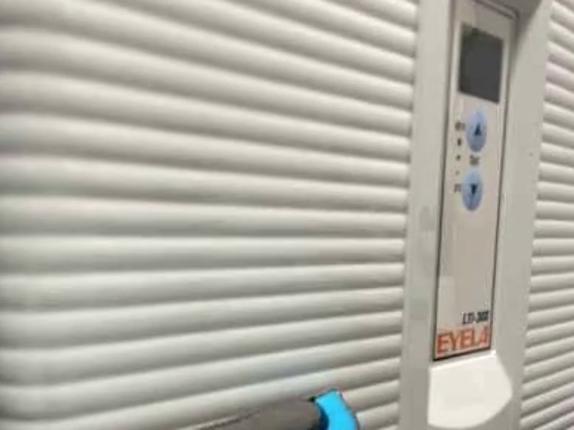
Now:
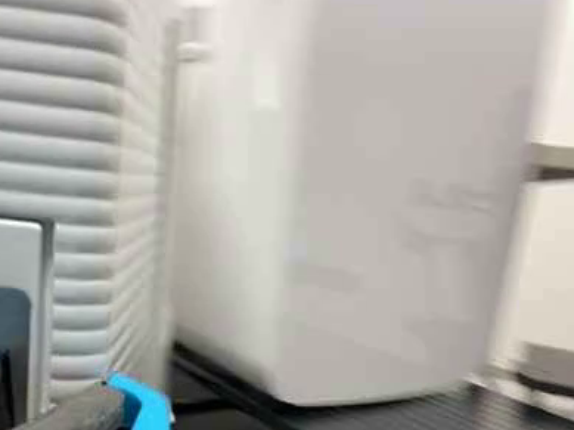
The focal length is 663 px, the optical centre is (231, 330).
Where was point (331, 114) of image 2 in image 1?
out of view
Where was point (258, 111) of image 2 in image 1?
out of view
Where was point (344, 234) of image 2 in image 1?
out of view
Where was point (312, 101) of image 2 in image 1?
out of view
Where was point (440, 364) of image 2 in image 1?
out of view
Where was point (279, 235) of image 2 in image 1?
out of view
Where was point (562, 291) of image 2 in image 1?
out of view
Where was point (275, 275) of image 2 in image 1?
out of view
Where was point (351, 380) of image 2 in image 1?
out of view
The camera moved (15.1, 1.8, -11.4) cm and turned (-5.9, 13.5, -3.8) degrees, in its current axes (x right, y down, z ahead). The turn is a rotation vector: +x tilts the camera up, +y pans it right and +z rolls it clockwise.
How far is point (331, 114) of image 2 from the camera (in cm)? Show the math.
Match in image 1: out of view, so can't triangulate
Depth by eye ≈ 41.1 cm
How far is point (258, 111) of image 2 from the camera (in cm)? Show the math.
Match in image 1: out of view, so can't triangulate
Depth by eye ≈ 43.1 cm
